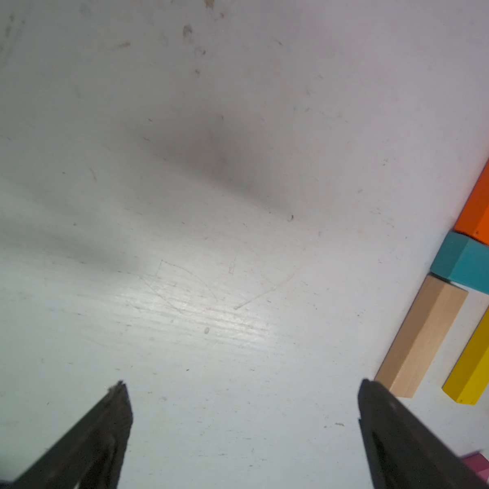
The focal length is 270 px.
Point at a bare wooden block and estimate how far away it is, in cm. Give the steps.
Location: (439, 299)
Endpoints: (401, 327), (439, 347)
Span in pixels = √((439 - 401)² + (347 - 327)²) = 43 px
Physical span ≈ 3.2 cm
Distance = focal length · physical span / span in pixels = 270 · 3.2 / 43 = 20.1 cm
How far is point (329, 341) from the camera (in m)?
0.18
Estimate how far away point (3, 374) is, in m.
0.13
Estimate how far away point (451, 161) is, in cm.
17.1
